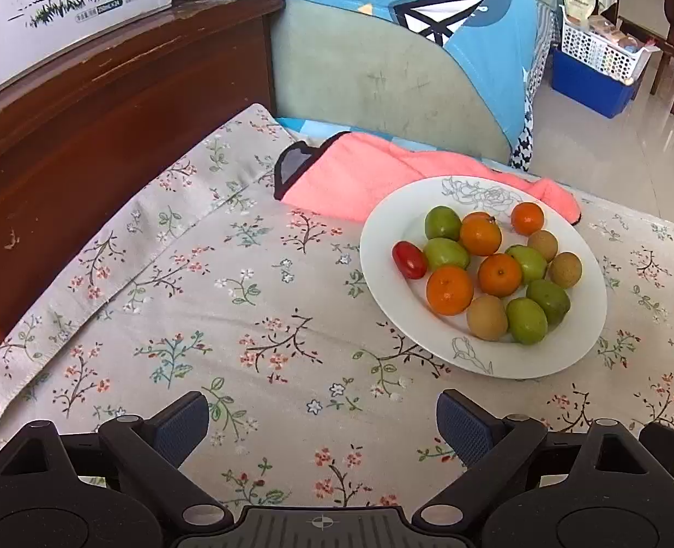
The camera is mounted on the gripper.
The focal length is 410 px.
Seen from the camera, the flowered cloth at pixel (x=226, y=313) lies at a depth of 286 mm.
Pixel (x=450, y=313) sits 267 mm from the camera.
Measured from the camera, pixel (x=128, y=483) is 71 mm away.
